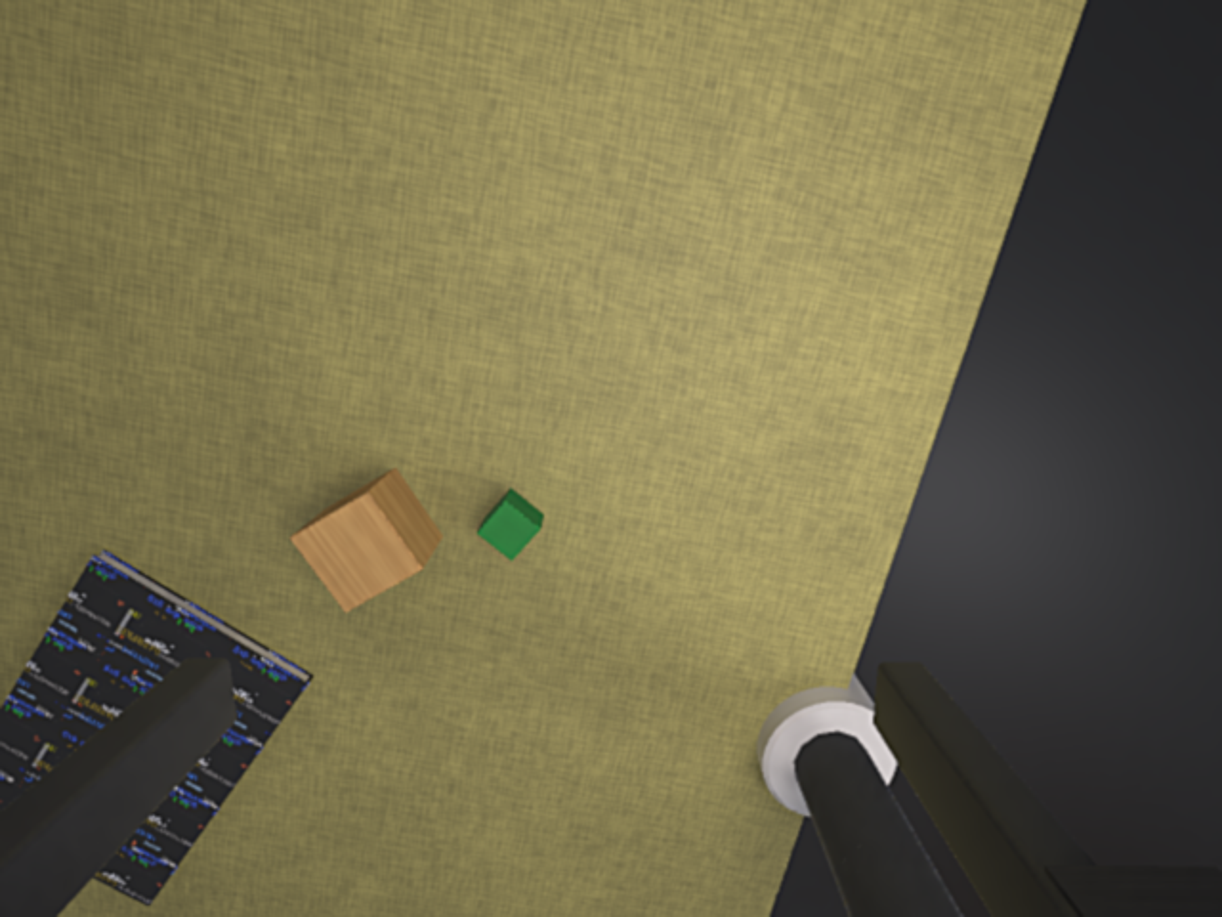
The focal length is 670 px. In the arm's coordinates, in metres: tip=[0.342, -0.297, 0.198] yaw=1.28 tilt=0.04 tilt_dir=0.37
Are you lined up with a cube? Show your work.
Cube: at (510, 524)
Going straight down, the gripper lands at: (586, 401)
Error right in the image: about -0.044 m
Error up in the image: about -0.067 m
Image right, in the arm's axes = (cos(yaw), sin(yaw)) = (cos(1.28), sin(1.28)) = (0.287, 0.958)
Image up, in the arm's axes = (-sin(yaw), cos(yaw)) = (-0.958, 0.287)
Move = error right * image right + error up * image up = -0.044 * (0.287, 0.958) + (-0.067) * (-0.958, 0.287) = (0.052, -0.061) m
Goal = tip + move = (0.342, -0.297) + (0.052, -0.061) = (0.394, -0.358) m
Length of the move = sqrt(0.052^2 + (-0.061)^2) = 0.080 m
Lined up (within 0.02 m)? 0.080 >= 0.02, so no
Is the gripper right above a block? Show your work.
Block: at (369, 539)
Going straight down, the gripper lands at: (586, 401)
Error right in the image: about -0.118 m
Error up in the image: about -0.068 m
Image right, in the arm's axes = (cos(yaw), sin(yaw)) = (cos(1.28), sin(1.28)) = (0.287, 0.958)
Image up, in the arm's axes = (-sin(yaw), cos(yaw)) = (-0.958, 0.287)
Move = error right * image right + error up * image up = -0.118 * (0.287, 0.958) + (-0.068) * (-0.958, 0.287) = (0.031, -0.133) m
Goal = tip + move = (0.342, -0.297) + (0.031, -0.133) = (0.373, -0.430) m
Length of the move = sqrt(0.031^2 + (-0.133)^2) = 0.137 m
Lined up (within 0.02 m)? 0.137 >= 0.02, so no
